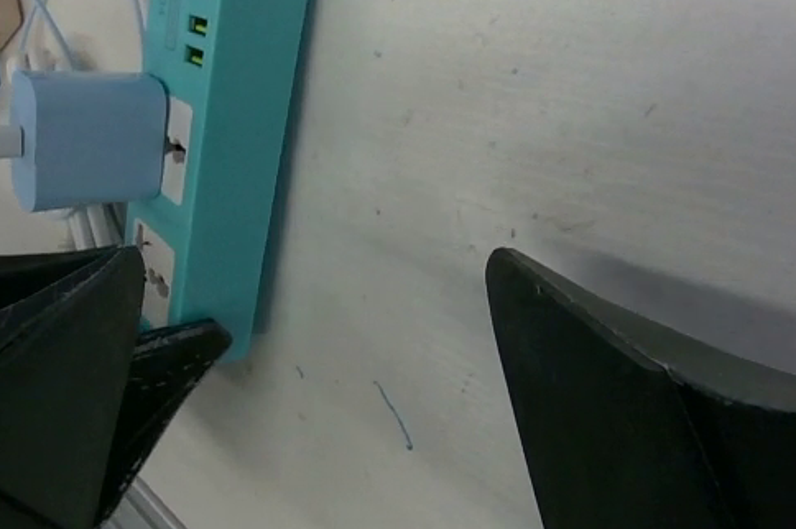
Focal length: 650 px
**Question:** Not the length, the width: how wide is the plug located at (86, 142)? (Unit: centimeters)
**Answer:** 4.2 cm.

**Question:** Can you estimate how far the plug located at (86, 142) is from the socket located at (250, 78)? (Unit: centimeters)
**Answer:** 5.4 cm.

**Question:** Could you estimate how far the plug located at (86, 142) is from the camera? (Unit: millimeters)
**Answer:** 196 mm.

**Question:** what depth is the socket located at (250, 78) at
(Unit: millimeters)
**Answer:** 200 mm.

